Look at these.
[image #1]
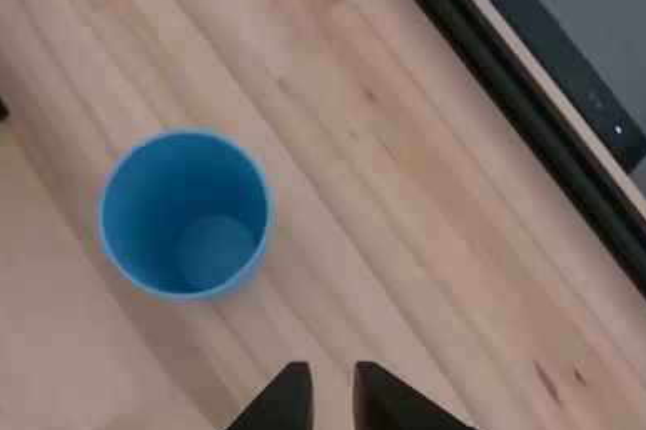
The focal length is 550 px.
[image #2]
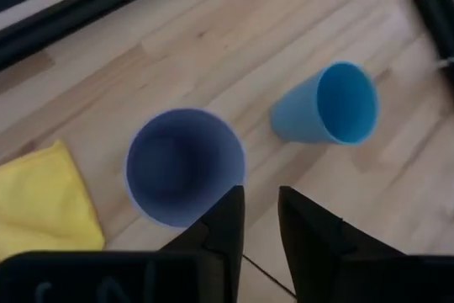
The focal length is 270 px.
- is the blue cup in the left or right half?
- right
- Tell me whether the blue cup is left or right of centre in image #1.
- left
